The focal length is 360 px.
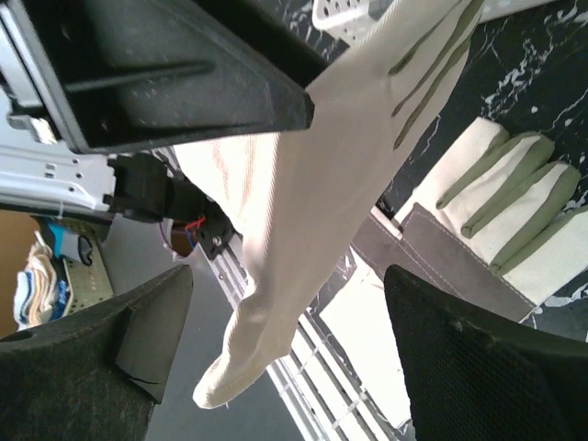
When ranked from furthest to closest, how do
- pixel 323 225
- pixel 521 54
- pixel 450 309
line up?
1. pixel 521 54
2. pixel 323 225
3. pixel 450 309

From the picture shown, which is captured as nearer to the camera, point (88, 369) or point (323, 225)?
point (88, 369)

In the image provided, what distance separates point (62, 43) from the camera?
111mm

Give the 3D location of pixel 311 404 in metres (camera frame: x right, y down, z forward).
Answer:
(0.019, 0.197, 0.391)

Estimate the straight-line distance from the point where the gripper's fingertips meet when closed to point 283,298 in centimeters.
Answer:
2.4

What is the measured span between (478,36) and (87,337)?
1.252 feet

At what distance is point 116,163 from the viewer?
0.451 metres

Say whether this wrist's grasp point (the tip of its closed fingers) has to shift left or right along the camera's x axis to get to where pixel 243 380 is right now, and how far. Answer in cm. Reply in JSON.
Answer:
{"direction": "left", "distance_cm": 2.0}

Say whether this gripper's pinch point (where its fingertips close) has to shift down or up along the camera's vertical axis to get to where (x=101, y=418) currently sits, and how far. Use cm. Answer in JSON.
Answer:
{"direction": "down", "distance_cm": 2.4}

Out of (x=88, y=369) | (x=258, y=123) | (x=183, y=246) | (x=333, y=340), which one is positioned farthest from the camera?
(x=183, y=246)

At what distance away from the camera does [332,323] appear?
382mm

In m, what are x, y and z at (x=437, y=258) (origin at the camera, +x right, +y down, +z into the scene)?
(0.124, 0.030, 0.312)

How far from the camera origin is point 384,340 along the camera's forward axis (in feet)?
1.103

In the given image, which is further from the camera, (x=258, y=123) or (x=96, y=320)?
(x=258, y=123)

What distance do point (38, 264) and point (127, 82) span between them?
2.484ft

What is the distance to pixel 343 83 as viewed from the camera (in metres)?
0.131

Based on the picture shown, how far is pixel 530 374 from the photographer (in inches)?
2.38

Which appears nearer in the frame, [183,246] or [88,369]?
[88,369]

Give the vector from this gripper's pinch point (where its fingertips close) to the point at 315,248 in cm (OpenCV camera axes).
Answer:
(1.3, -0.8, 2.9)

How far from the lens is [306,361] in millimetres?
404

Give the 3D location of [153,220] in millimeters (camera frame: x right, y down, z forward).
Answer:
(-195, -6, 497)

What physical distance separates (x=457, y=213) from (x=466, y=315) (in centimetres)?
23.8

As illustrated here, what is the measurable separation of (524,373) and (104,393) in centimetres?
8.6

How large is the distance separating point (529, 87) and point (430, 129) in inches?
3.30

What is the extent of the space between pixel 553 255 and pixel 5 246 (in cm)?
100.2

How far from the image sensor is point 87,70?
0.388ft

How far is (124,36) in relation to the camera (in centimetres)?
11.4
